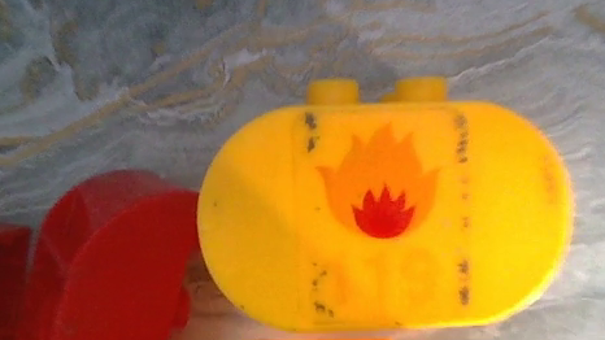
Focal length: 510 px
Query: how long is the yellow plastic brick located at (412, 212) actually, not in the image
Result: Probably 2.5 inches.
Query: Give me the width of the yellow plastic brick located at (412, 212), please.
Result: 1.5 inches, roughly.
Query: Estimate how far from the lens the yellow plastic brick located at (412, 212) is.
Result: Roughly 3.3 inches.
